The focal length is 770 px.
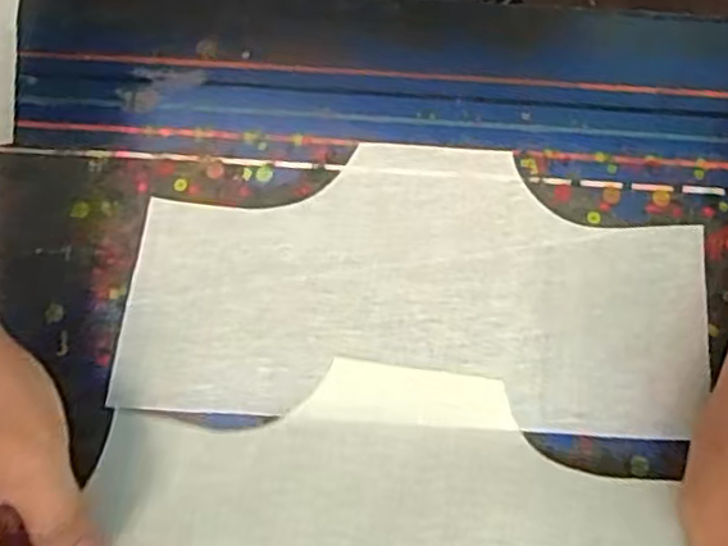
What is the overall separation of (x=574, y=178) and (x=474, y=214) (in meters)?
0.061

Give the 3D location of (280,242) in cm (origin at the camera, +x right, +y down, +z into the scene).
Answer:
(-4.4, -1.9, 44.1)

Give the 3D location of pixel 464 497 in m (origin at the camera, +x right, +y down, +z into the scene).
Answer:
(0.052, 0.107, 0.395)

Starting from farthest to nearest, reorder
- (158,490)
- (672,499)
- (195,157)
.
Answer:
(195,157) > (158,490) > (672,499)

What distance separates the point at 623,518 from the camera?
0.372m

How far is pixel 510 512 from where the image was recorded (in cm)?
38.9

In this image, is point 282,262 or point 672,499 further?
point 282,262

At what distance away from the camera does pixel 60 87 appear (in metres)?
0.482

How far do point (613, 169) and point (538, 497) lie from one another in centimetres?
17.9

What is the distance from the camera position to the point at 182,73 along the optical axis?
0.473 m

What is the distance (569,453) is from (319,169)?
0.204 meters

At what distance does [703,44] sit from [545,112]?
0.118 meters

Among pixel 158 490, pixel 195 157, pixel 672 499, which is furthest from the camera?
pixel 195 157

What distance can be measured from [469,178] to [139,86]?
0.207 metres

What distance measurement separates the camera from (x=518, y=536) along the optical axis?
1.259ft

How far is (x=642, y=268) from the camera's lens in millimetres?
413

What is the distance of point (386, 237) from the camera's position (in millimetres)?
436

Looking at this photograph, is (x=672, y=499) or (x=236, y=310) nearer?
(x=672, y=499)

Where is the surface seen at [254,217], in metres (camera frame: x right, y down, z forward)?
(-0.059, -0.033, 0.446)

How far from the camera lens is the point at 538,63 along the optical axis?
46.7 centimetres

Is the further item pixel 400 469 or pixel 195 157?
pixel 195 157

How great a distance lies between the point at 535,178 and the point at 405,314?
0.105 meters

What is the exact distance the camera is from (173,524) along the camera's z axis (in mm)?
401
